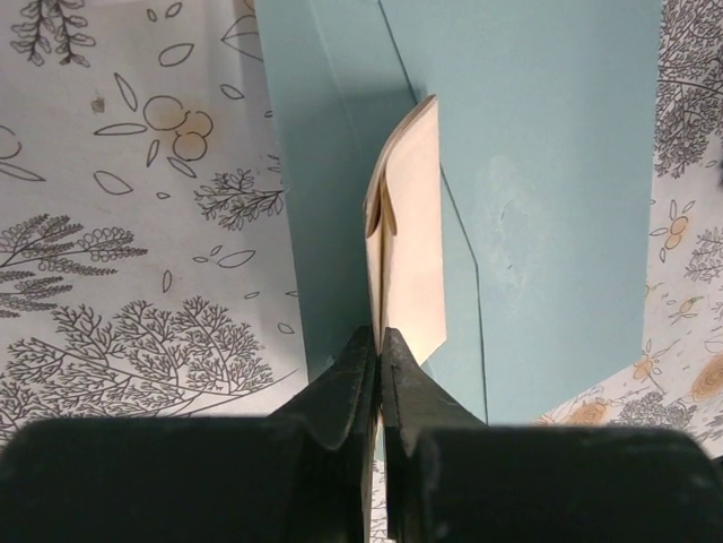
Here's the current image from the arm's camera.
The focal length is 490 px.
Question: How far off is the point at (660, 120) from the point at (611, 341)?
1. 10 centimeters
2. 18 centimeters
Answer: 1. 10 centimeters

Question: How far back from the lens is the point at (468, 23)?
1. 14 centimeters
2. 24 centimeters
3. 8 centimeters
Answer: 1. 14 centimeters

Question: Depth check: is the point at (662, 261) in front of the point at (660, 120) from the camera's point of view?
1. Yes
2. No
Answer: 2. No

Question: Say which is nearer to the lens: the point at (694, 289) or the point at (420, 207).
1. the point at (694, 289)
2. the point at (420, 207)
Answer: 2. the point at (420, 207)

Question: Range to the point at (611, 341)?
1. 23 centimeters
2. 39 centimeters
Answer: 1. 23 centimeters

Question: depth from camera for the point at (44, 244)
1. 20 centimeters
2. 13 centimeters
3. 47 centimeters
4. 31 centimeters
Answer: 2. 13 centimeters

